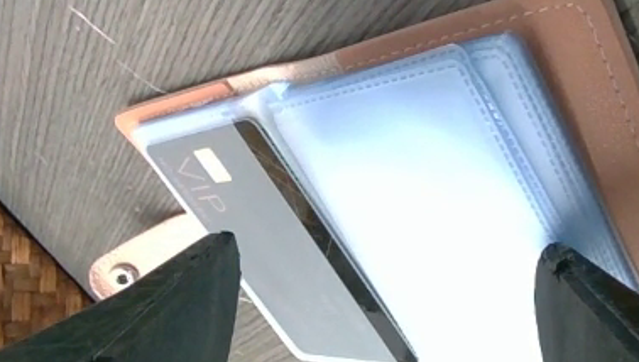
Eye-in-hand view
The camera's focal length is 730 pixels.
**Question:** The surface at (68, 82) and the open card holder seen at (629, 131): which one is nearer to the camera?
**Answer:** open card holder seen at (629, 131)

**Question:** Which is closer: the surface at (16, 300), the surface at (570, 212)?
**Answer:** surface at (570, 212)

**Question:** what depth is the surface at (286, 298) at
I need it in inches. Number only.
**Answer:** 8.8

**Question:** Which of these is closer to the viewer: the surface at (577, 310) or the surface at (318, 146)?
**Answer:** surface at (577, 310)

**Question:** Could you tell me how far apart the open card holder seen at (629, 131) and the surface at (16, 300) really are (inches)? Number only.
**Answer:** 12.6

